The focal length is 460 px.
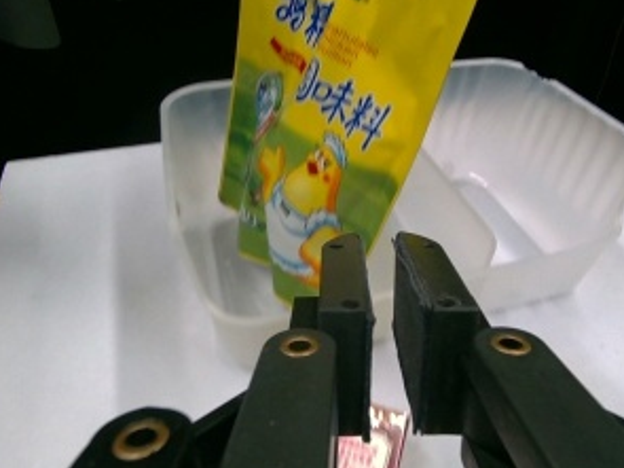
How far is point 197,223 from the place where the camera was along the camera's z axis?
0.993 feet

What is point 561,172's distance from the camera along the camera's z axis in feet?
0.93

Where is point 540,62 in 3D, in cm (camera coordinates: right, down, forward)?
(64.1, -48.1, 125.1)

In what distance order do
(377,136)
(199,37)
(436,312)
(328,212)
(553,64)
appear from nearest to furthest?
1. (436,312)
2. (377,136)
3. (328,212)
4. (199,37)
5. (553,64)

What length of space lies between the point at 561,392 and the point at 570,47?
1.42m

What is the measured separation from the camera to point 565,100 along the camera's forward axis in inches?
10.83

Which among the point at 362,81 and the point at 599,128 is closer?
the point at 362,81

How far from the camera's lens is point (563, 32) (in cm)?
118.2

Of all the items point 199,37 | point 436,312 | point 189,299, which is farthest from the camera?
point 199,37

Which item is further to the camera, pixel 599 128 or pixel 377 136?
pixel 599 128

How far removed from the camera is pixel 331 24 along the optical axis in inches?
7.45

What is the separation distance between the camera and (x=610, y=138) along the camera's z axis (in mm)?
246

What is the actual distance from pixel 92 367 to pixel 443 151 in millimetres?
269

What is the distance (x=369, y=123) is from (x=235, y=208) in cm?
14.8

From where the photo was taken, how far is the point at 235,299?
26.8 cm

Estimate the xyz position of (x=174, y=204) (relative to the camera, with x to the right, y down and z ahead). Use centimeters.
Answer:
(-5.7, -1.2, 19.5)

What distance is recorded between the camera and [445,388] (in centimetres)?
7.8

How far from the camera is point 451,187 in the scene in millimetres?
243

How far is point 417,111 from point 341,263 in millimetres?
93

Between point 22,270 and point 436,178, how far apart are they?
0.25 metres

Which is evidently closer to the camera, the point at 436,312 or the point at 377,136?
the point at 436,312

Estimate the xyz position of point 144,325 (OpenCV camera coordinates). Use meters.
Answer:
(-0.090, 0.050, 0.255)

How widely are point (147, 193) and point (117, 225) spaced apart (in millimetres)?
37
